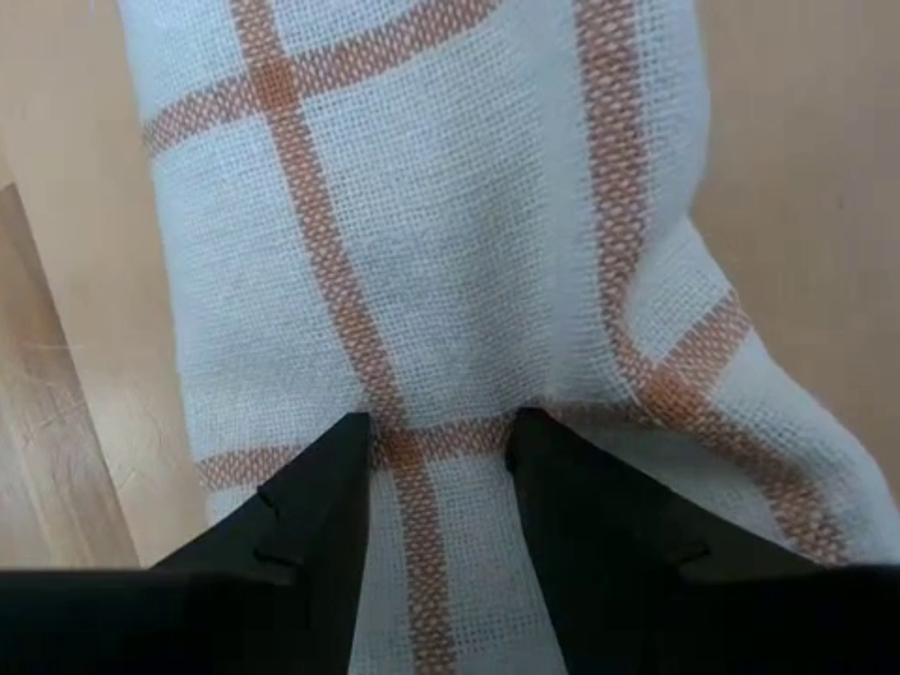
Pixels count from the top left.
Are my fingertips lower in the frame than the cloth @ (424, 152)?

yes

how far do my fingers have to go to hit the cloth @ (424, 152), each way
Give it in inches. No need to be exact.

0 to the left / 2 up / 1 forward

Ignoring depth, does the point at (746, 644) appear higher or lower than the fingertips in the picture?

lower

